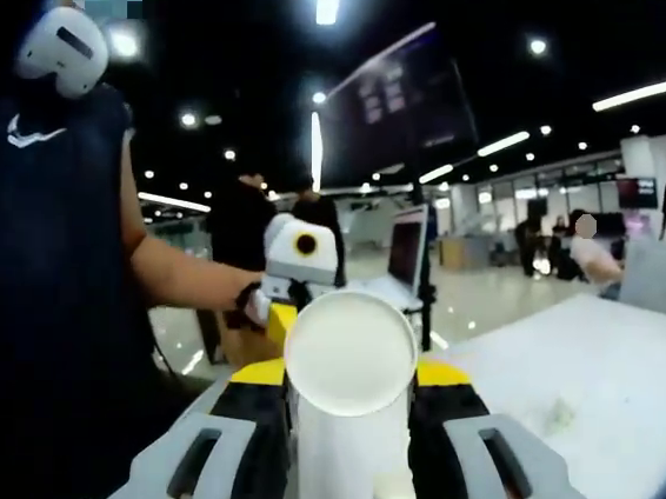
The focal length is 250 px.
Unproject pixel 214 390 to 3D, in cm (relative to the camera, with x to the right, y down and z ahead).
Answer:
(-17.5, 20.3, 29.1)

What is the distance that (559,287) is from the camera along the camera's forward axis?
2796 millimetres

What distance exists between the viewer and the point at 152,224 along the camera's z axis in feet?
16.339

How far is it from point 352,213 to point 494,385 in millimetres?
5509

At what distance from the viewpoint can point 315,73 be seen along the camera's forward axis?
7.168 ft

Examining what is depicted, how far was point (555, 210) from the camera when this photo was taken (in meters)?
3.727

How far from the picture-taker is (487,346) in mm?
556

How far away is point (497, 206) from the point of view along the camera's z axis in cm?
463.8

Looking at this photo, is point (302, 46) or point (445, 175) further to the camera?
point (445, 175)

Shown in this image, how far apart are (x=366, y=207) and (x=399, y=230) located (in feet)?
16.450

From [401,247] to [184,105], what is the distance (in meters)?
3.053

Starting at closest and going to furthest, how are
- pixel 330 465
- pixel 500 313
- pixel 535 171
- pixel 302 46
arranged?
1. pixel 330 465
2. pixel 302 46
3. pixel 500 313
4. pixel 535 171

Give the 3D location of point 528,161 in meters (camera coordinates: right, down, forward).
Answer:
(4.429, -2.037, 4.119)

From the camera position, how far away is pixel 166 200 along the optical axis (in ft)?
15.973

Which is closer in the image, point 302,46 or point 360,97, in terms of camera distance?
point 360,97

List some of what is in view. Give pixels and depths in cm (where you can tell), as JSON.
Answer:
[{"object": "table", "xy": [593, 377]}, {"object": "laptop", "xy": [411, 255], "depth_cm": 62.9}]

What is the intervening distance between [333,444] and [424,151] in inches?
25.20

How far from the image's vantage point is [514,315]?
2373 mm
